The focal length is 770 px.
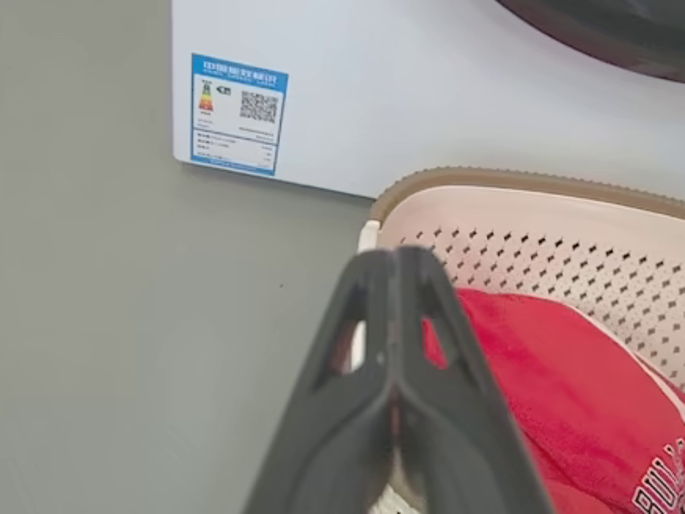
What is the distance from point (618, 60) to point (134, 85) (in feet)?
1.531

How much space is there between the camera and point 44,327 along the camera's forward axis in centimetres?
59.6

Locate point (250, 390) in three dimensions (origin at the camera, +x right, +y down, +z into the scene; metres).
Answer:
(-0.067, 0.098, 0.587)

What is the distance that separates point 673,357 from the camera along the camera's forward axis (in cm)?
59.4

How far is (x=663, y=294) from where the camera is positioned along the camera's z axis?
581 mm

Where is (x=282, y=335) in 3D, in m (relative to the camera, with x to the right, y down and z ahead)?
(-0.046, 0.060, 0.616)

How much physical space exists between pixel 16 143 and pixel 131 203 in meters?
0.120

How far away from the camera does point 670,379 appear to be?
0.606m

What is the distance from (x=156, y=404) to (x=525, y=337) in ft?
0.885

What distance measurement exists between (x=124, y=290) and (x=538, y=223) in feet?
1.068

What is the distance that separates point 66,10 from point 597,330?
616mm

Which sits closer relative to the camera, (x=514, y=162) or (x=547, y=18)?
(x=547, y=18)

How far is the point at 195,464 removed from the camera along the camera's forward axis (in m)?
0.550

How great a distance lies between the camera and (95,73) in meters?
0.760

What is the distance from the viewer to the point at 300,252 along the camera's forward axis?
2.196 ft

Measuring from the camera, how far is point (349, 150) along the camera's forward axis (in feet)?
2.129

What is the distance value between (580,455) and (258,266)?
300 millimetres

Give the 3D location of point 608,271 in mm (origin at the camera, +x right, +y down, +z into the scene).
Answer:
(207, 10, 584)

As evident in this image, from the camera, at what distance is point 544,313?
1.885ft
